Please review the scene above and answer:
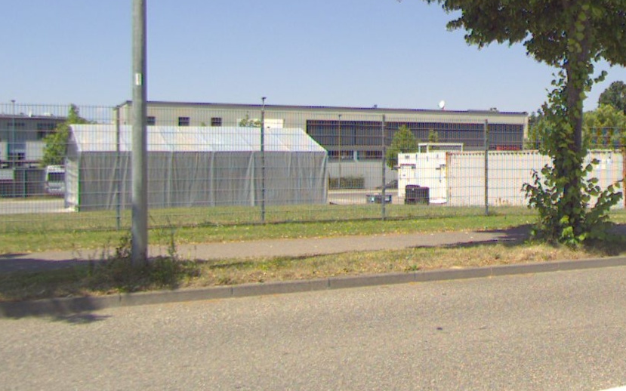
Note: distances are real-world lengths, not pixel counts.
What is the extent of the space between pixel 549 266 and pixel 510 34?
166 inches

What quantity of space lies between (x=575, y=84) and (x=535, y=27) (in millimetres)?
1759

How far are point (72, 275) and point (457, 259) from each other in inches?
158

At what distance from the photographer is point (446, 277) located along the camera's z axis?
8.13m

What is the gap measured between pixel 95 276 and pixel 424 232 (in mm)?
5655

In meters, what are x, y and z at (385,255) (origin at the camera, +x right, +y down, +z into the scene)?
(0.87, 0.68, 8.81)

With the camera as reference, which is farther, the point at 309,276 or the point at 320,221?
the point at 320,221

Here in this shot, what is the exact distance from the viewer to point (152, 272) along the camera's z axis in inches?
304

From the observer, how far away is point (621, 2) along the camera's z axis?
1026cm

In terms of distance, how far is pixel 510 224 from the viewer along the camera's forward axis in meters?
13.1

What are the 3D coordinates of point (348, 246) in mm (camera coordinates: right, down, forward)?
(481, 625, 9692)

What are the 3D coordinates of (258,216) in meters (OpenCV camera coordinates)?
(-0.97, 0.37, 14.57)

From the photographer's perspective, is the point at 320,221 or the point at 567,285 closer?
the point at 567,285

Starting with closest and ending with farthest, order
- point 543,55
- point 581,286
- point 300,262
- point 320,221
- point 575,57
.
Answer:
point 581,286 → point 300,262 → point 575,57 → point 543,55 → point 320,221

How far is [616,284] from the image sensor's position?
7.60 metres

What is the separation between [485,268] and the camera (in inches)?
342

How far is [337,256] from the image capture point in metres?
8.80

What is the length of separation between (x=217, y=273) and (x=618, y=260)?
4.96 metres

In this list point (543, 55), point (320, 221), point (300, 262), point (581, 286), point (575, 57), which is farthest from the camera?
point (320, 221)

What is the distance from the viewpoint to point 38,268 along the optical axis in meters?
8.44

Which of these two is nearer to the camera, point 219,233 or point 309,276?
point 309,276

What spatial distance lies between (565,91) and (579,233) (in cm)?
192

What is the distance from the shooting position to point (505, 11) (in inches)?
424
